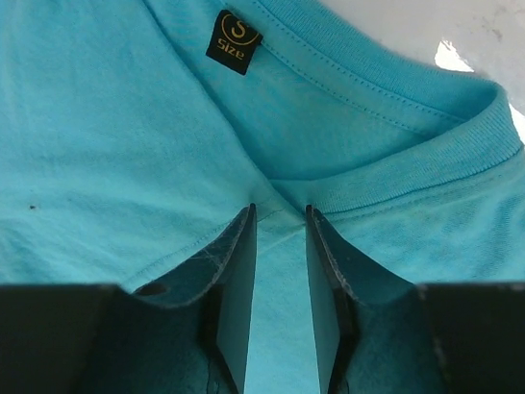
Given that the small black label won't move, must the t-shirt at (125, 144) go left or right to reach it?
right
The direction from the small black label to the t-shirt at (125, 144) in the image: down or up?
down
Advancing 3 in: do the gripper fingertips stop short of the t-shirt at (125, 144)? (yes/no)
No.
